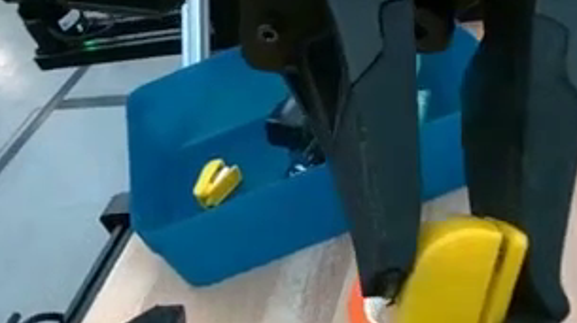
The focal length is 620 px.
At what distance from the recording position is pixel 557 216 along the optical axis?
0.100m

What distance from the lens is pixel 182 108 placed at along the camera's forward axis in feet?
1.676

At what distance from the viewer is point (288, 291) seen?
0.357 meters

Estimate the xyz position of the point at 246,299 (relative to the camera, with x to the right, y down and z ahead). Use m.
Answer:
(-0.025, 0.083, 0.361)

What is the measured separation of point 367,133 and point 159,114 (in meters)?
0.425

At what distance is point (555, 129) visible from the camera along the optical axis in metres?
0.104

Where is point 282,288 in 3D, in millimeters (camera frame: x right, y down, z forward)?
(-4, 76, 360)

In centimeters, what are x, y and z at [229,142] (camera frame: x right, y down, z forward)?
(-4.8, -1.4, 49.9)

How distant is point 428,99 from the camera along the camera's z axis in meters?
0.439

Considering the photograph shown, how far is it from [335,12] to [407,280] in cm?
4.5

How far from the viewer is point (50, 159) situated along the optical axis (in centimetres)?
197.1

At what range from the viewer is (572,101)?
0.345ft

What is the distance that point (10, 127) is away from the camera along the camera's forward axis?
2176mm

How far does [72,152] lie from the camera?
1.970 meters

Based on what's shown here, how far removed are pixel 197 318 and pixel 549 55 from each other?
0.968ft
